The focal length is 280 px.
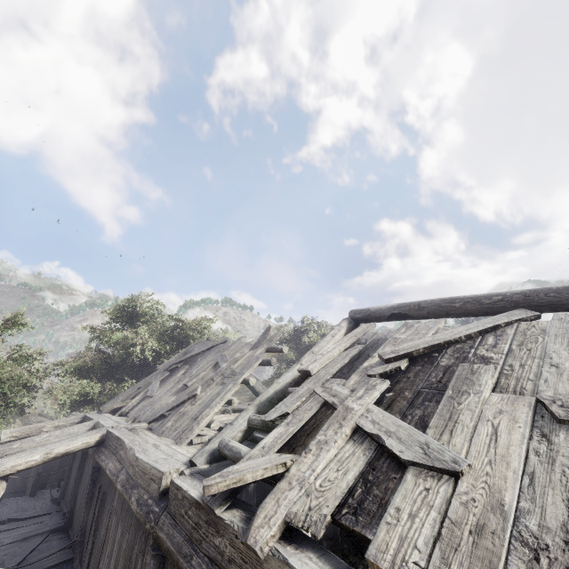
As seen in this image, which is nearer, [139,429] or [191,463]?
[191,463]

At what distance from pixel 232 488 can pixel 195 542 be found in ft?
2.67

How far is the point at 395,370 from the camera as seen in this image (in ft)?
14.2

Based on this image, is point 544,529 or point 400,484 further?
point 400,484

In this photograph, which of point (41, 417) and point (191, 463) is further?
point (41, 417)

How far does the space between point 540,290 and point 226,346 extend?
9863 mm

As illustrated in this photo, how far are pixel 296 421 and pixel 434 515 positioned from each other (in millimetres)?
2095

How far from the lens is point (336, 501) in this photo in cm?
256

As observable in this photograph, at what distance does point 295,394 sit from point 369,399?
4.75 feet

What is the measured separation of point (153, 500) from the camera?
4473 millimetres

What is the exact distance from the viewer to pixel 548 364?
326 centimetres

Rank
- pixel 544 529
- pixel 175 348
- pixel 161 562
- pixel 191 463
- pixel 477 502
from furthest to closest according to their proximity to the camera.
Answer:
pixel 175 348, pixel 191 463, pixel 161 562, pixel 477 502, pixel 544 529

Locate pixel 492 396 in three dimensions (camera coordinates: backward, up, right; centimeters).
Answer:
(-308, -121, 225)

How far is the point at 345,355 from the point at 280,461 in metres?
2.77

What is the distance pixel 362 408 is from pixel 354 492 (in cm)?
110

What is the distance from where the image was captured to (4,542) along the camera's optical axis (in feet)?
26.1

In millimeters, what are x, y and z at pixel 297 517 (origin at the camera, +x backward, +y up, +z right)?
(-2568, -2107, 116)

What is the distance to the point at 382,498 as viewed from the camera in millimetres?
2467

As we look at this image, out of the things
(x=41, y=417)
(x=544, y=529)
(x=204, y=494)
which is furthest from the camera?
(x=41, y=417)

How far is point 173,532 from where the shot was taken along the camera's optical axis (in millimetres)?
3684

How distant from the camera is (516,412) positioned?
2.76 metres

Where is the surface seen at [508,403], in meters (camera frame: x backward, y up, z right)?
(-2.90, -1.21, 2.29)

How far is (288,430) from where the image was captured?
3854 mm
